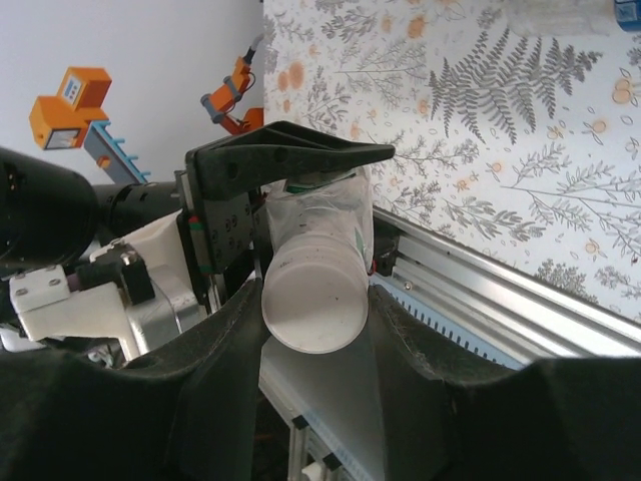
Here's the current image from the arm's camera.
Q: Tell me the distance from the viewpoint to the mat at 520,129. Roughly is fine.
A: 349 millimetres
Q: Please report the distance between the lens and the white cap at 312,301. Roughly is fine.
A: 143 millimetres
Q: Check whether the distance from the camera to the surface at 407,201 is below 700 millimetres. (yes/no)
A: yes
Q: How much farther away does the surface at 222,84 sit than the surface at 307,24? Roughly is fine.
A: 155 millimetres
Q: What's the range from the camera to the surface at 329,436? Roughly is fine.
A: 761 millimetres
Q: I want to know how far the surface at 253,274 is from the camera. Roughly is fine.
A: 247 millimetres
